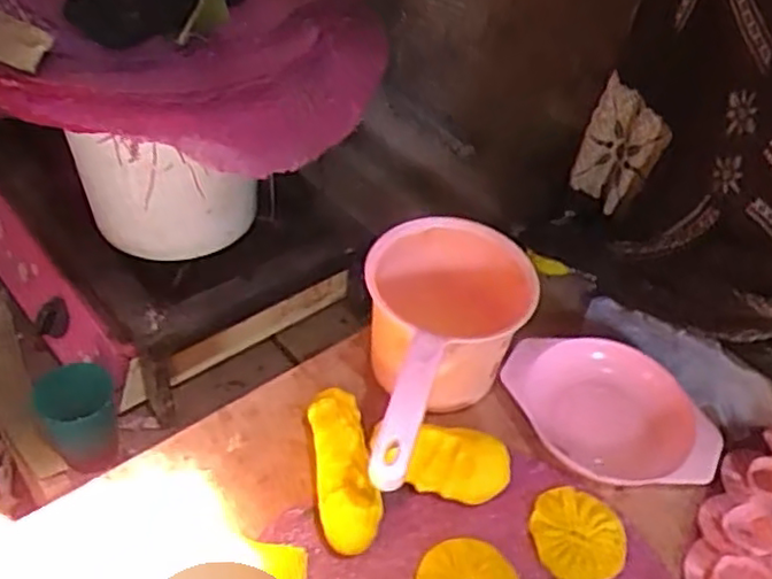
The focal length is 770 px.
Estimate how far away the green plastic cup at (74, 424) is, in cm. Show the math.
Opposite edges: (83, 361), (83, 472)
Physical span: about 11.7 cm
Apparent span = 472 - 361 = 111 px
Distance from the camera = focal length * physical span / apparent span = 770 * 11.7 / 111 = 81.2 cm
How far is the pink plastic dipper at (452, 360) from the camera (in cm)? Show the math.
Opposite edges: (394, 227), (400, 488)
Physical span: about 21.5 cm
Apparent span = sqrt((400 - 394)^2 + (488 - 227)^2) = 261 px
Distance from the camera = focal length * physical span / apparent span = 770 * 21.5 / 261 = 63.4 cm
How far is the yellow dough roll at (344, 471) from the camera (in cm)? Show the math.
Opposite edges: (326, 389), (359, 554)
Physical span: about 13.5 cm
Apparent span = sqrt((359 - 326)^2 + (554 - 389)^2) = 168 px
Distance from the camera = focal length * physical span / apparent span = 770 * 13.5 / 168 = 61.9 cm
